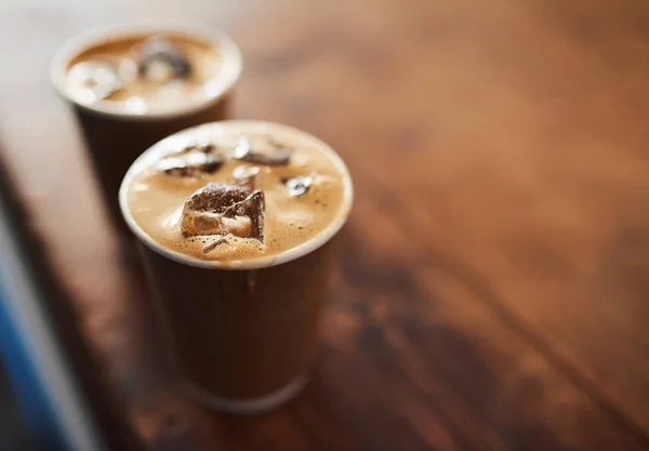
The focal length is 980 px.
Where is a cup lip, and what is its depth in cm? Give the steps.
Pixel: (247, 262)
Edges: (126, 221), (353, 197)
Size in the image = √((353 - 126)² + (221 - 197)²) = 228 px
Actual size ≈ 8.5 cm
Distance = focal length · actual size / size in the image = 980 · 8.5 / 228 = 36.5 cm
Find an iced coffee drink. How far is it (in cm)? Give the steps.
Pixel: (239, 253)
Edges: (233, 121), (246, 411)
Size in the image = √((246 - 233)² + (411 - 121)²) = 290 px
Actual size ≈ 11.5 cm
Distance = focal length · actual size / size in the image = 980 · 11.5 / 290 = 38.9 cm
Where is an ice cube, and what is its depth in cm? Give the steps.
Pixel: (191, 161)
Edges: (156, 167), (222, 156)
Size in the image = √((222 - 156)² + (167 - 156)²) = 67 px
Actual size ≈ 2.7 cm
Distance = focal length · actual size / size in the image = 980 · 2.7 / 67 = 39.5 cm
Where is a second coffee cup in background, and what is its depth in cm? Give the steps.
Pixel: (142, 90)
Edges: (81, 124), (233, 42)
Size in the image = √((233 - 81)² + (124 - 42)²) = 173 px
Actual size ≈ 8.2 cm
Distance = focal length · actual size / size in the image = 980 · 8.2 / 173 = 46.5 cm
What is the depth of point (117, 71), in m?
0.47
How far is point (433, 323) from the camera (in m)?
0.45
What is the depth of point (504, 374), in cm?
43.0
